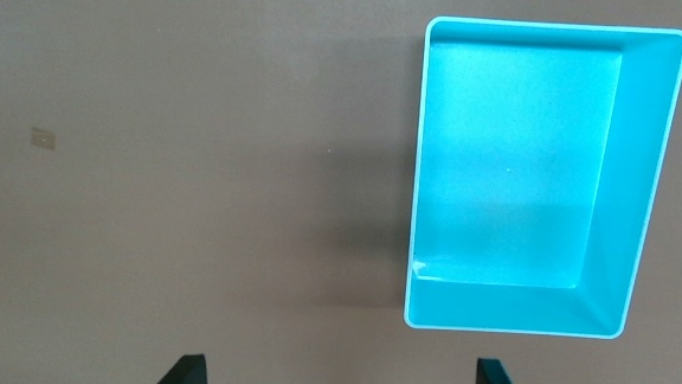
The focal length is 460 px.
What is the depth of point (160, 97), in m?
0.54
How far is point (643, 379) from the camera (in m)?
0.62
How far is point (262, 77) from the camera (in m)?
0.53
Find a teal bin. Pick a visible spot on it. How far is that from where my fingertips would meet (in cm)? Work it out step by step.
Where the fingertips would meet: pixel (345, 370), depth ≈ 16.4 cm
Teal bin: pixel (545, 117), depth ≈ 53.1 cm
Ahead = object depth - fingertip depth = 53.1 - 16.4 = 36.7 cm
Right of the fingertips ≈ 20.8 cm
Down from the fingertips ≈ -15.9 cm
Straight-line distance = sqrt(ahead^2 + right^2 + down^2) = sqrt(36.7^2 + 20.8^2 + (-15.9)^2) = 45.1 cm
